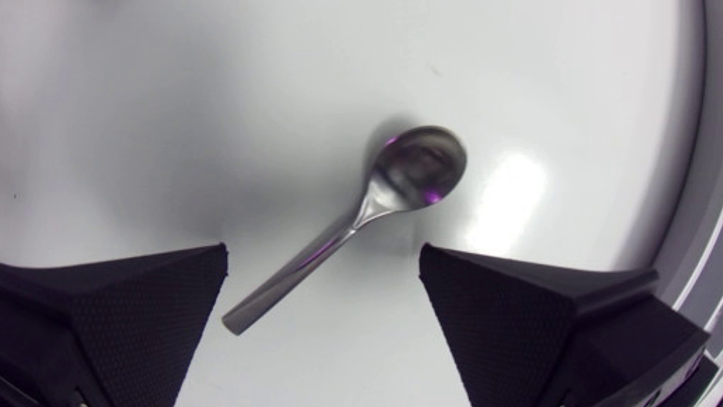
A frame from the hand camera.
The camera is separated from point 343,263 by 130 mm.
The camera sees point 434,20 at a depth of 109 mm.
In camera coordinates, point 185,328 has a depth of 73 mm.
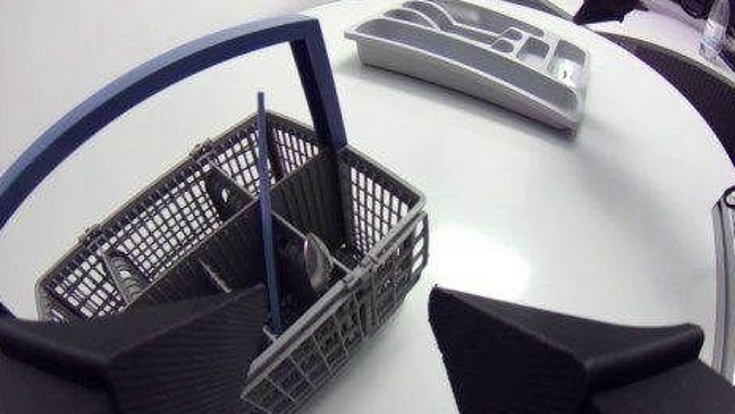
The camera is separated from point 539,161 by 384 mm.
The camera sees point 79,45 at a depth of 387 mm.
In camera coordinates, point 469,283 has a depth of 289 mm.
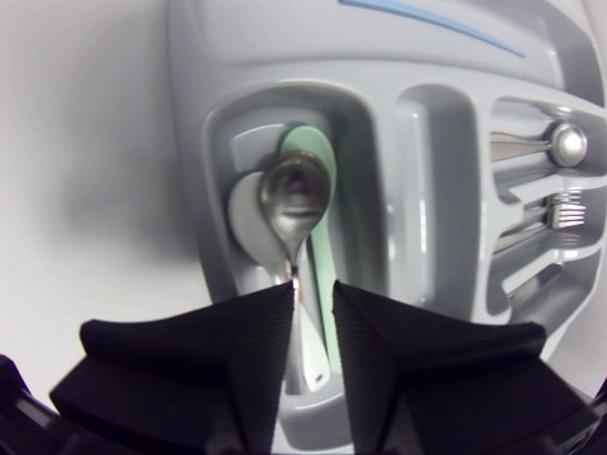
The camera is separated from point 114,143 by 103 mm.
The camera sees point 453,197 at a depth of 123 mm.
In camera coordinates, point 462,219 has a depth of 121 mm.
